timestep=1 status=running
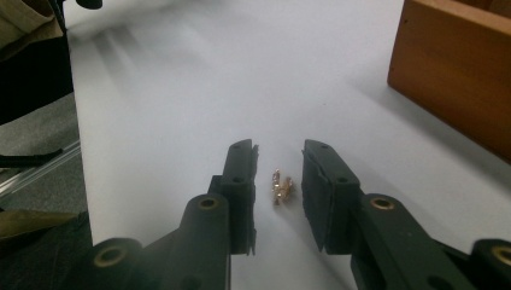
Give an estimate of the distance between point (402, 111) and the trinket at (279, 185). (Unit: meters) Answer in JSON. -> {"estimate_m": 0.076}
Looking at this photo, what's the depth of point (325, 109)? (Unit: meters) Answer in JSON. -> {"estimate_m": 0.152}
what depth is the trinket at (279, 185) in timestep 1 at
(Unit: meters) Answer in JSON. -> {"estimate_m": 0.130}
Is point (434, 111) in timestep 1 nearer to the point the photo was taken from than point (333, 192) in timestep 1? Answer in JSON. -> {"estimate": false}
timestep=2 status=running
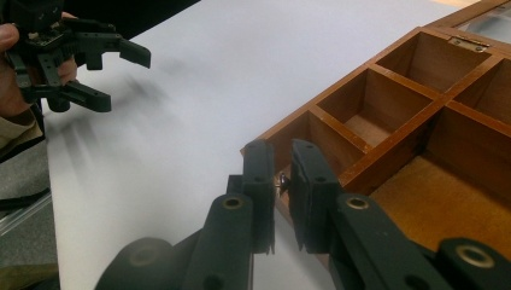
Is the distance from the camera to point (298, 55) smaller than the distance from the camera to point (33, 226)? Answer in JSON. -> {"estimate": true}
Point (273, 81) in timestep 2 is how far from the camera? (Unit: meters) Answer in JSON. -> {"estimate_m": 0.308}
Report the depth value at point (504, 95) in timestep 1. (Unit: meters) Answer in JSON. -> {"estimate_m": 0.098}
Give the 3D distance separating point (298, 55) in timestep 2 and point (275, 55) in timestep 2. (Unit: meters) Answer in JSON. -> {"estimate_m": 0.030}
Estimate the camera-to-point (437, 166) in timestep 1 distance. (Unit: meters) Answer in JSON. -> {"estimate_m": 0.118}
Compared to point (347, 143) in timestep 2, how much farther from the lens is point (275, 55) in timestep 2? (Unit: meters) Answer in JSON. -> {"estimate_m": 0.161}
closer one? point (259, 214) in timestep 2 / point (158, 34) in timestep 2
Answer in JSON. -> {"estimate": "point (259, 214) in timestep 2"}
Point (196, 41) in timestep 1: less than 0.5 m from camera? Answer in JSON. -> {"estimate": true}
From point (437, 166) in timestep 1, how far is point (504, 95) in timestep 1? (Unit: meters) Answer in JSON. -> {"estimate_m": 0.036}
